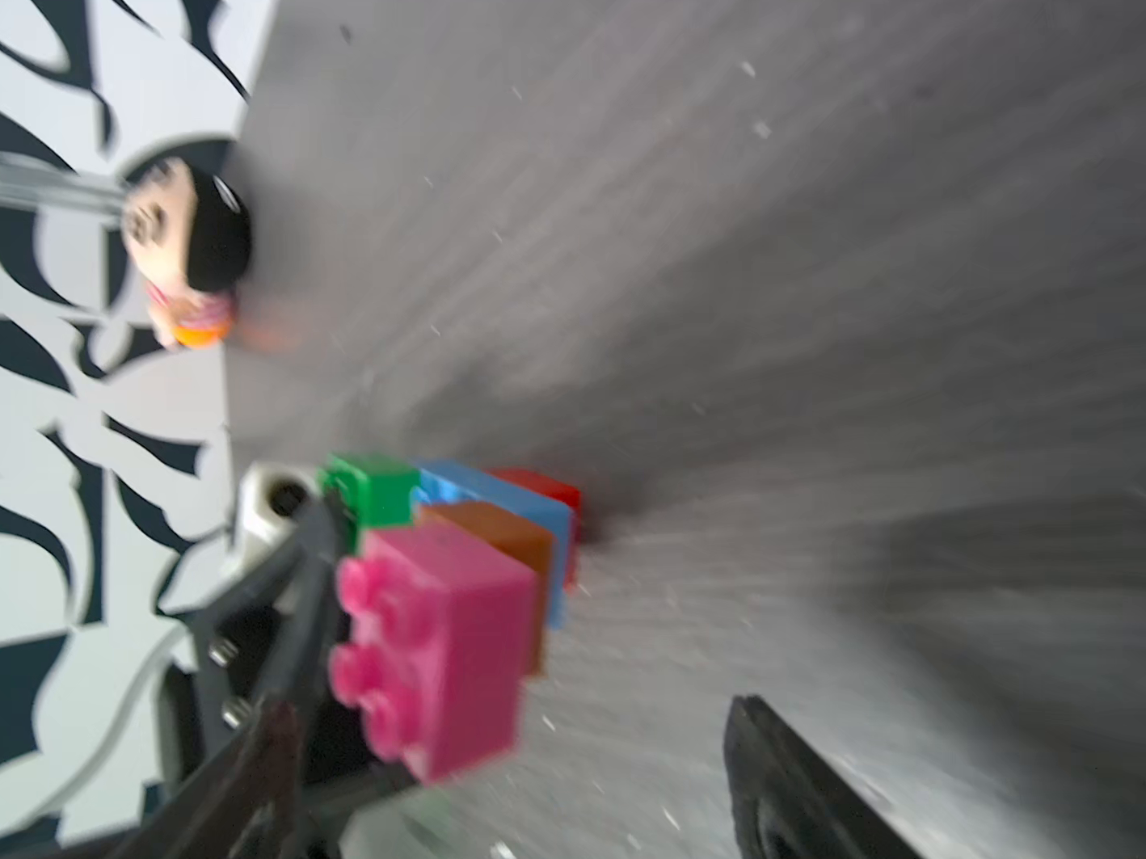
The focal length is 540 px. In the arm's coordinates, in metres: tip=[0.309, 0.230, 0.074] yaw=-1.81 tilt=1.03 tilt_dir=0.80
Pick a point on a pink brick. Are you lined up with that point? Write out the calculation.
Pink brick: at (442, 646)
Where the gripper would land if lowered straight down: (733, 643)
Error right in the picture ≈ -0.004 m
Error up in the picture ≈ 0.015 m
Picture right, in the arm's axes = (cos(yaw), sin(yaw)) = (cos(-1.81), sin(-1.81)) = (-0.237, -0.972)
Picture up, in the arm's axes = (-sin(yaw), cos(yaw)) = (0.972, -0.237)
Move = error right × picture right + error up × picture up = -0.004 × (-0.237, -0.972) + 0.015 × (0.972, -0.237) = (0.016, 0.000) m
Target = tip + move = (0.309, 0.230) + (0.016, 0.000) = (0.325, 0.230) m
Distance to move = √(0.016² + 0.000²) = 0.016 m
Lined up (within 0.02 m)? 0.016 < 0.02, so yes
